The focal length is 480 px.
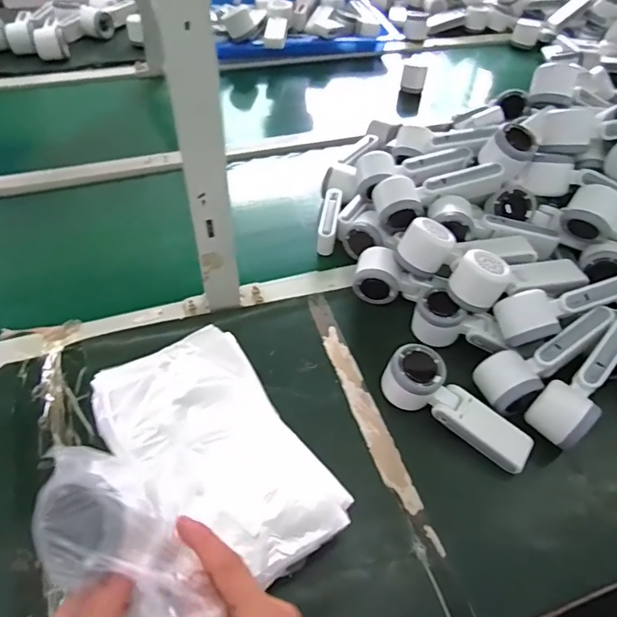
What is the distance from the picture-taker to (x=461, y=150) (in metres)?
0.69

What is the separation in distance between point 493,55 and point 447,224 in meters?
0.93

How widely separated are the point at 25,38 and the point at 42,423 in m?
0.92

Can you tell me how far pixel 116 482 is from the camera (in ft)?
0.99

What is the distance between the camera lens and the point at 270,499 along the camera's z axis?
414 millimetres

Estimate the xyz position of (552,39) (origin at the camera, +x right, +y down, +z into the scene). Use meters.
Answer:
(0.592, -0.653, 1.172)

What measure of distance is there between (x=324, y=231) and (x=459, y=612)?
459 millimetres

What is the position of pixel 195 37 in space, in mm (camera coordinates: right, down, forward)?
(-85, -204, 363)

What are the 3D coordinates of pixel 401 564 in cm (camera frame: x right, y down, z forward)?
(8.4, 23.1, 43.5)

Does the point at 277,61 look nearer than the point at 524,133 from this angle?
No

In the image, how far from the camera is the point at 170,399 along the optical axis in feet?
1.51

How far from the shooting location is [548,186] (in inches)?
25.46

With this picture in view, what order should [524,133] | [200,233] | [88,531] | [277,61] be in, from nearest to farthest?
[88,531], [200,233], [524,133], [277,61]

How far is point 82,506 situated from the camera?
0.945 feet

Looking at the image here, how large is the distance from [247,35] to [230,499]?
987 millimetres

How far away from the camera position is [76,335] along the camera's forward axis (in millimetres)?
574

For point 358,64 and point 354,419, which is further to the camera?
point 358,64

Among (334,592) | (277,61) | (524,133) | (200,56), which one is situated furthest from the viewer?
(277,61)

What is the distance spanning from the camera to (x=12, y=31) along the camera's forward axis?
1.01 m

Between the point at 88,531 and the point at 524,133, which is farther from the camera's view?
the point at 524,133

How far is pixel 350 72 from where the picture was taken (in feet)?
3.79

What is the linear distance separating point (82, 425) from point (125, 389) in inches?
3.46

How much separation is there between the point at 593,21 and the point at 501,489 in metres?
1.20
